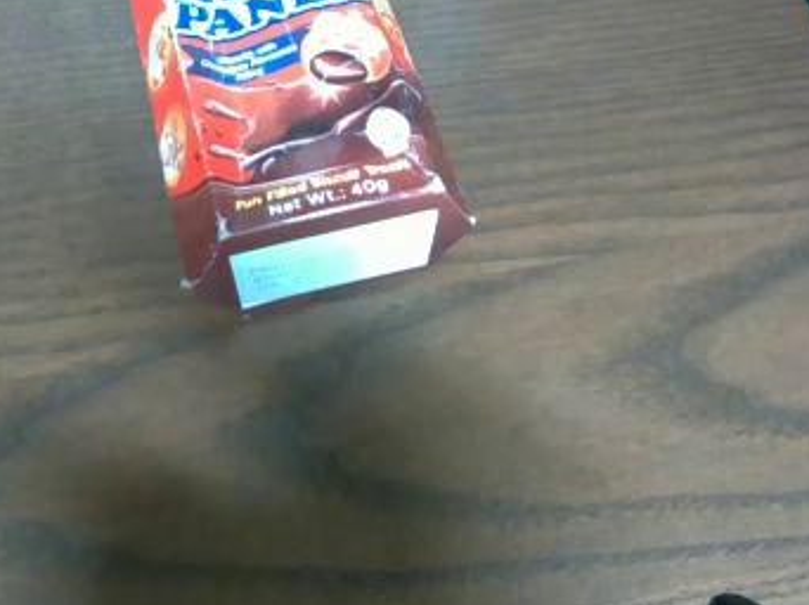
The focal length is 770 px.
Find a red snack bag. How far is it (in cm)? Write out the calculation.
Pixel: (306, 161)
Opposite edges: (158, 130), (418, 79)
Size in pixels = √((418 − 158)² + (130 − 79)²) = 265 px
Real size ≈ 7.1 cm
Distance from the camera = focal length × real size ÷ size in pixels = 770 × 7.1 ÷ 265 = 20.6 cm
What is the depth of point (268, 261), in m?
0.197
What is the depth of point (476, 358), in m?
0.219
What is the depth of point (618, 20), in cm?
26.7
